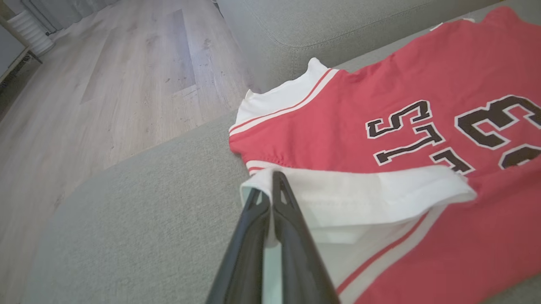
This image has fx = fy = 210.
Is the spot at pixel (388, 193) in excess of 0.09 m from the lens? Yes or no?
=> Yes.
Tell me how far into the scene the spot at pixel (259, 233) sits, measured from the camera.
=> Around 0.072 m.
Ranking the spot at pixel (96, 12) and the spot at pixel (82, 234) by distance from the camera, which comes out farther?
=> The spot at pixel (96, 12).
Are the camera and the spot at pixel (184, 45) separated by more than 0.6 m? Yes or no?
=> Yes.
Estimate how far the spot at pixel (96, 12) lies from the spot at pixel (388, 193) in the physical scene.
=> Around 3.637 m.
